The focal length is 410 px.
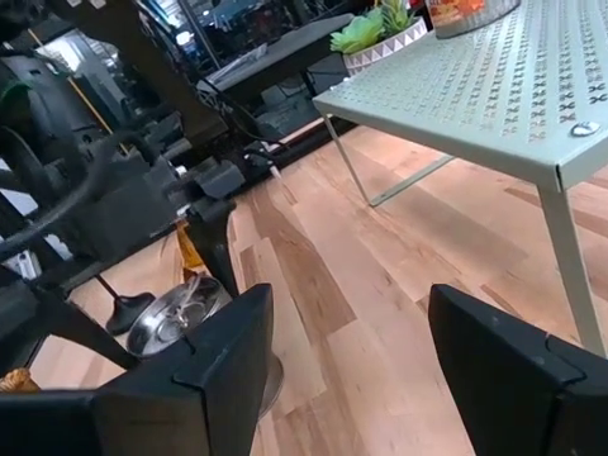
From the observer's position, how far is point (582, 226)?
12.19 inches

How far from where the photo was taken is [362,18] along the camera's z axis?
2.164 feet

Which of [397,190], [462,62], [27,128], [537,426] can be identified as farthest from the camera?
[397,190]

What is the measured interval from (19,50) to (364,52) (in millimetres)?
482

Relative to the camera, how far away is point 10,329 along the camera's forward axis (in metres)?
0.235

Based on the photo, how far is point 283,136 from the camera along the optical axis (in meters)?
0.822

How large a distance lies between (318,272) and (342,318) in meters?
0.082

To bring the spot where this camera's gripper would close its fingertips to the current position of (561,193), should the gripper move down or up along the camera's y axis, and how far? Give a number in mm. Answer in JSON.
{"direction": "up", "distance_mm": 32}

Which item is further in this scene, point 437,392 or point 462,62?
point 462,62

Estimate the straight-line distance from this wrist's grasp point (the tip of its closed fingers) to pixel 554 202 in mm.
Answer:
114

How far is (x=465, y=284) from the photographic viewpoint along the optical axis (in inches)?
12.49

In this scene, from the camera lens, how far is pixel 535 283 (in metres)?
0.287

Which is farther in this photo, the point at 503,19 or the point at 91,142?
the point at 503,19

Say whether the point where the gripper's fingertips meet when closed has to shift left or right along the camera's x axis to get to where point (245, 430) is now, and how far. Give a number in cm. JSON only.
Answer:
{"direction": "left", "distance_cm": 2.3}

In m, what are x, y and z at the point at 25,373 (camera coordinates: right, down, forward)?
(-0.222, 0.116, 0.334)

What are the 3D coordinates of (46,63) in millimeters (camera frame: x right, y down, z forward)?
(-165, -105, 267)

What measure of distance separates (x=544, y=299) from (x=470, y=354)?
228 mm

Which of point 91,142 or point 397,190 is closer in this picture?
point 91,142

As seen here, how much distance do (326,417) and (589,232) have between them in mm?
232

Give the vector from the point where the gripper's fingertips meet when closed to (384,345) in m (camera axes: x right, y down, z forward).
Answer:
(0.047, 0.068, 0.197)

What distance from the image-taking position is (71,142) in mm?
253

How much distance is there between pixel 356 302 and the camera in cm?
36.0

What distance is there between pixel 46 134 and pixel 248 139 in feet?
1.696

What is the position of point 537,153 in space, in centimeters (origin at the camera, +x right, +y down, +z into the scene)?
(9.2, -2.9, 16.2)

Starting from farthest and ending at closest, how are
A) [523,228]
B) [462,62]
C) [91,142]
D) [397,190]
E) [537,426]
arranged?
[397,190], [523,228], [462,62], [91,142], [537,426]

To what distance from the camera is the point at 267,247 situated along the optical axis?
525mm

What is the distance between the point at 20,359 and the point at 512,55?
2.320 ft
